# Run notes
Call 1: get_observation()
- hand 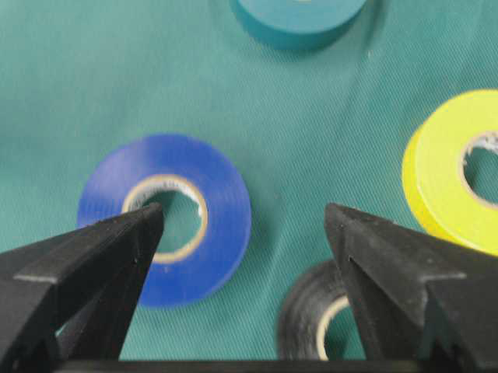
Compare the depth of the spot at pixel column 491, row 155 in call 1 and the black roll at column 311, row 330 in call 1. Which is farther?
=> spot at pixel column 491, row 155 in call 1
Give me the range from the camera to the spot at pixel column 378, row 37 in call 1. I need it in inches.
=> 9.8
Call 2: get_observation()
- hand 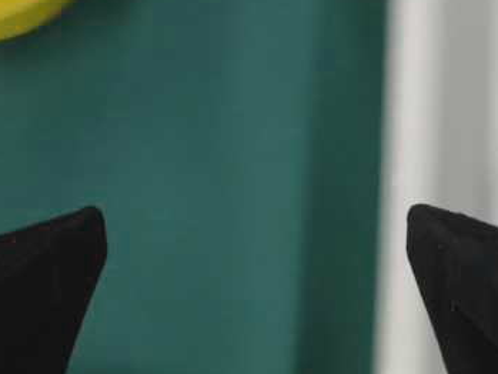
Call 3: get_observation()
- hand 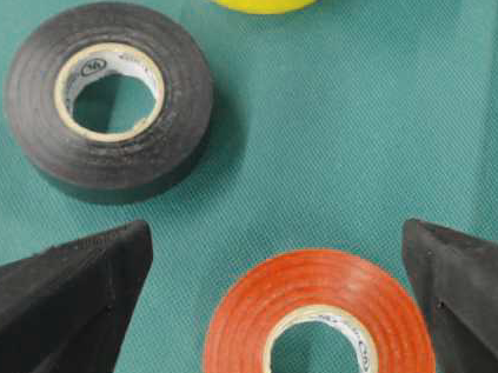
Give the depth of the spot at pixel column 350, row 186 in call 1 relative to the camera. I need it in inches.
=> 9.2
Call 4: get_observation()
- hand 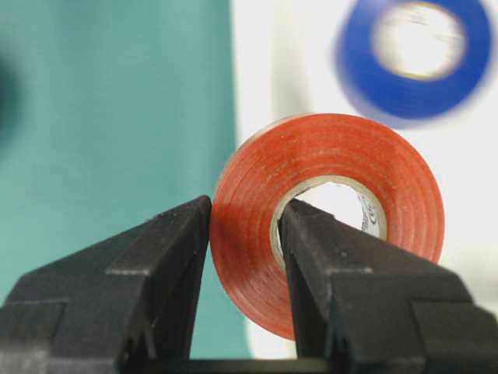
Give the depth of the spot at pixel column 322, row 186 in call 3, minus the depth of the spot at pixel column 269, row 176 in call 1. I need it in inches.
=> 1.5
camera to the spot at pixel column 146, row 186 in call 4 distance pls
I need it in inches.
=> 9.1
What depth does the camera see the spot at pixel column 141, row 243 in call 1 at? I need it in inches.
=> 5.0
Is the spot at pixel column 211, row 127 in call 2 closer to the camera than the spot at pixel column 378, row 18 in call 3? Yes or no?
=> Yes.
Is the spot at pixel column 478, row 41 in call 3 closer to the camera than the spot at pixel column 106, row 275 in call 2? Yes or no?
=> No.
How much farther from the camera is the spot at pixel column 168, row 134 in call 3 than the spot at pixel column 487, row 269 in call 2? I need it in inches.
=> 5.5
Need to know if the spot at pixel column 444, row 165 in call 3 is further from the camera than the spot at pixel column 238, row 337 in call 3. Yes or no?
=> Yes.
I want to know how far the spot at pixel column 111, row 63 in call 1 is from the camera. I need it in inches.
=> 9.5
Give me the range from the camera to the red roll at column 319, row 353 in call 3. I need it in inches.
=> 9.9
